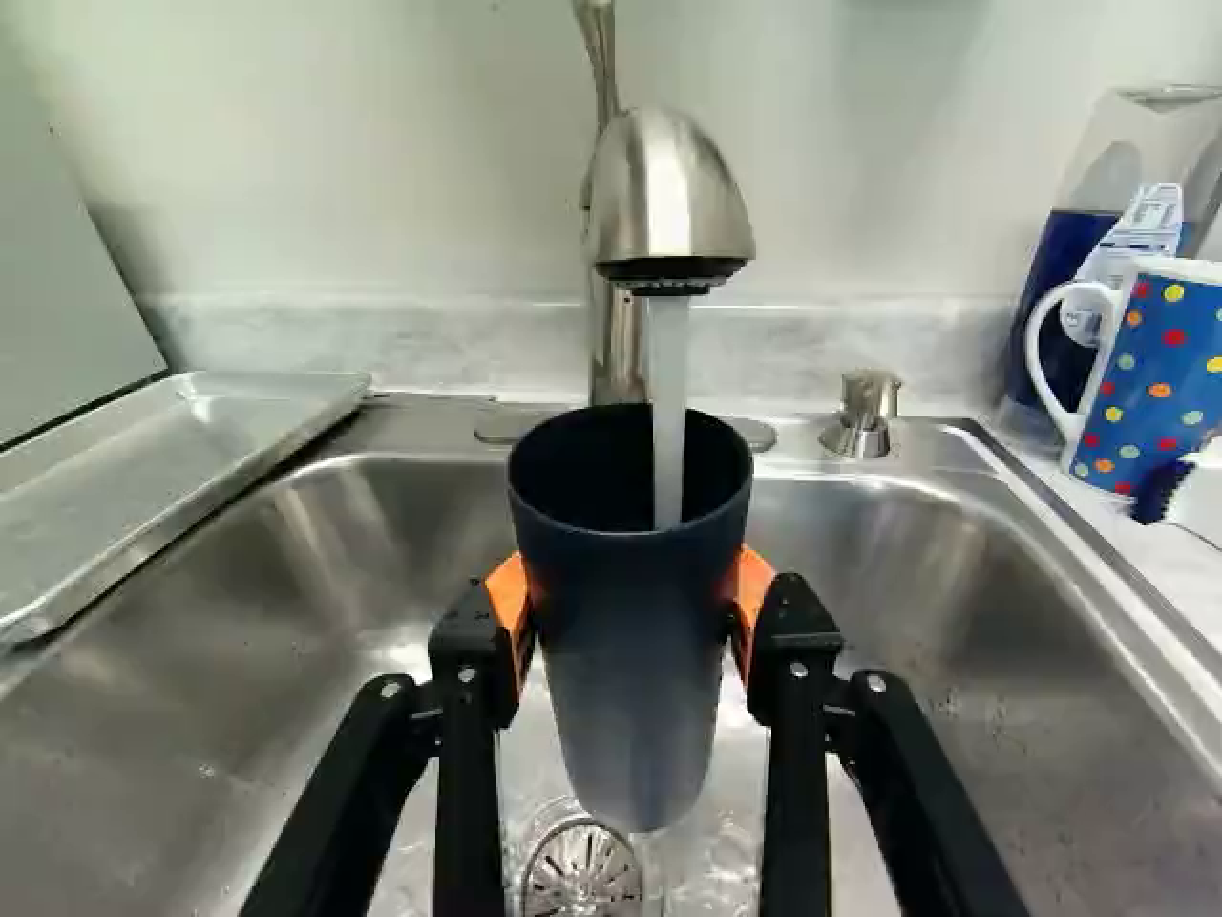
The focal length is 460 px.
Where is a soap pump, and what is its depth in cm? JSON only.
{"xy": [863, 409], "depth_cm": 35.0}
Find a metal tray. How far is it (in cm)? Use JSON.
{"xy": [174, 469], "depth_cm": 41.1}
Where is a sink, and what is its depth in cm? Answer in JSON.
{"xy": [917, 633], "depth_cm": 35.2}
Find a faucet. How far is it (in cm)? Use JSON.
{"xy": [669, 191], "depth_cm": 12.5}
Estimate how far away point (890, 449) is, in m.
0.368
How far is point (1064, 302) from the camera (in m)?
0.308
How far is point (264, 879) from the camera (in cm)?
8.0
